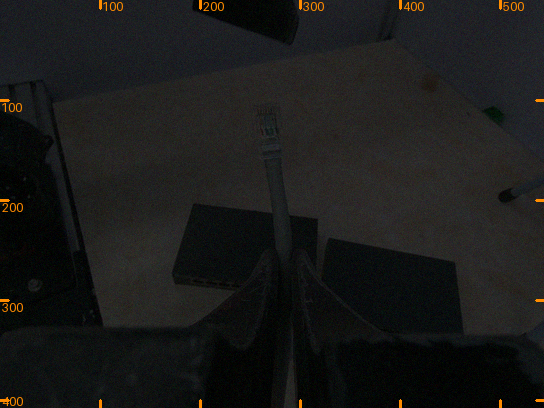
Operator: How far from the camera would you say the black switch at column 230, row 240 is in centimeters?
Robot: 43.8 centimetres
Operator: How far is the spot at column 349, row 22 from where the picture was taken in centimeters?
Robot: 81.5 centimetres
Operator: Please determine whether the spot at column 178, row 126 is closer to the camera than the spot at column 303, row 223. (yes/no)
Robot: No
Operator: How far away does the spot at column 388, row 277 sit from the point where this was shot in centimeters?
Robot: 41.7 centimetres
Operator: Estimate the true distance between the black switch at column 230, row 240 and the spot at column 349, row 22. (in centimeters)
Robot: 62.8 centimetres
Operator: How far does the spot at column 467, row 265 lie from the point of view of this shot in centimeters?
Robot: 46.2 centimetres
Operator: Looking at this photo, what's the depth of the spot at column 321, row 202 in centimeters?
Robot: 51.3 centimetres
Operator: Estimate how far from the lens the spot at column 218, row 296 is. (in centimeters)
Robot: 42.0 centimetres
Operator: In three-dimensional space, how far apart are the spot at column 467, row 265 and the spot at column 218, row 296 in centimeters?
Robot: 32.0 centimetres
